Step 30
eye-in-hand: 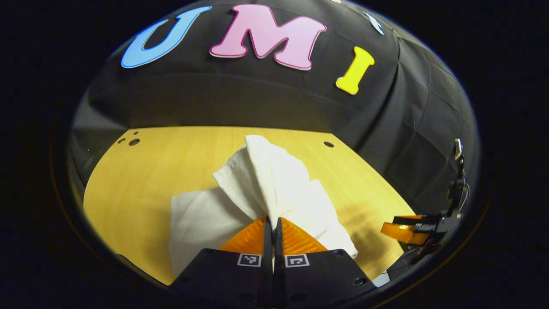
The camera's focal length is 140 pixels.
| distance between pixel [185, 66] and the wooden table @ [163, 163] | 34.3 centimeters |
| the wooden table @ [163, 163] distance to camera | 28.9 centimeters |
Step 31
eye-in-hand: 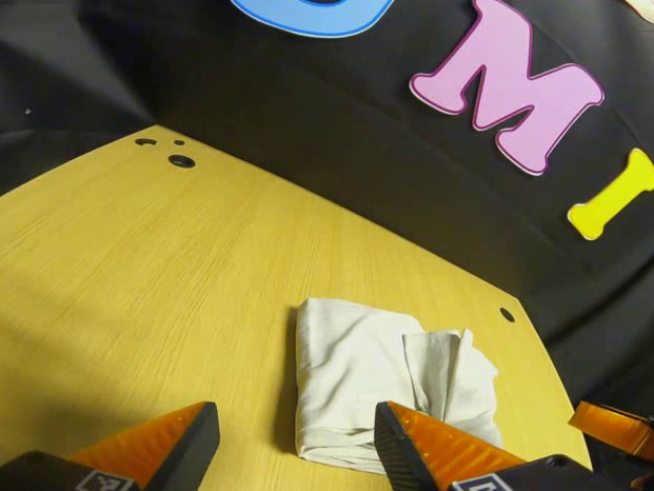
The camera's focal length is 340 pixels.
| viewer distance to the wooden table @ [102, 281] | 29.8 centimeters |
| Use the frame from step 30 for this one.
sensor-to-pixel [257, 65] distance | 35.2 centimeters |
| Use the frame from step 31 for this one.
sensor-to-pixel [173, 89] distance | 58.1 centimeters |
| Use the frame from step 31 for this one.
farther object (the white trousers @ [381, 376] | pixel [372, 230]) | Pixel [372, 230] |
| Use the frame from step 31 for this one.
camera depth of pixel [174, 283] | 35.2 centimeters |
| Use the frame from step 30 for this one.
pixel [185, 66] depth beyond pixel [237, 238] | 18.6 centimeters |
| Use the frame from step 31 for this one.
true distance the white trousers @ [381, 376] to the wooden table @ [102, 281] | 31.6 centimeters |
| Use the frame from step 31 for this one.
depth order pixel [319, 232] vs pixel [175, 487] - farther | Pixel [319, 232] |
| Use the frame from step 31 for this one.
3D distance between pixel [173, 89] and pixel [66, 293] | 53.8 centimeters |
